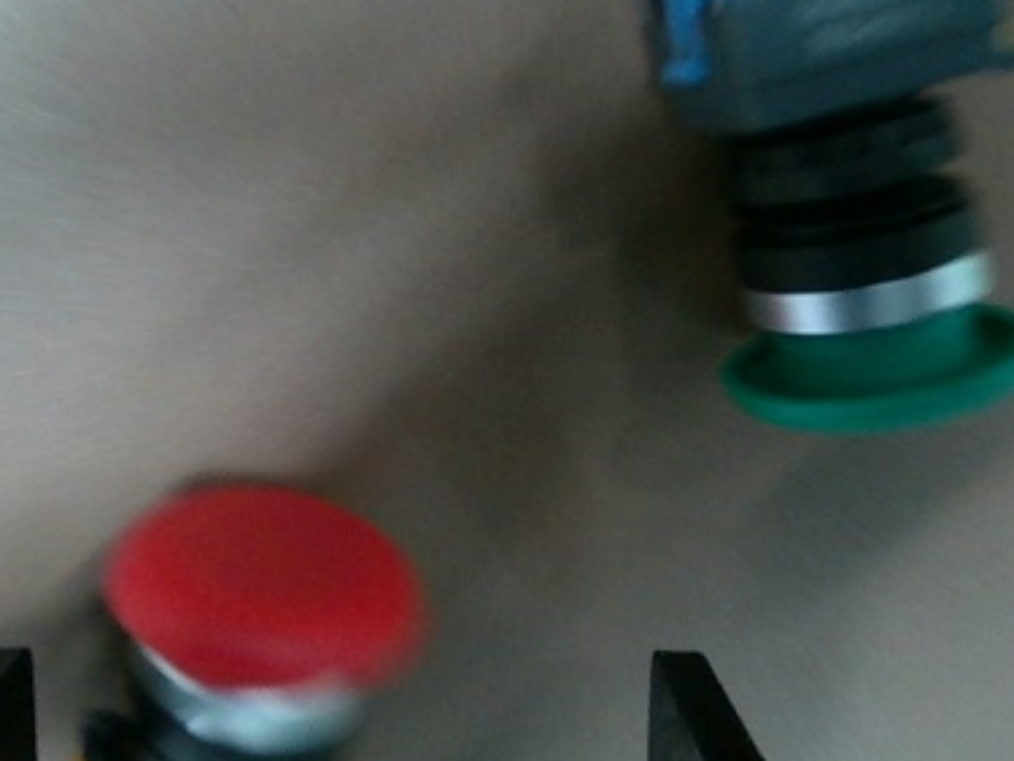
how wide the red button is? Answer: Just about 1.1 inches.
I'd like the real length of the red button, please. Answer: Probably 1.7 inches.
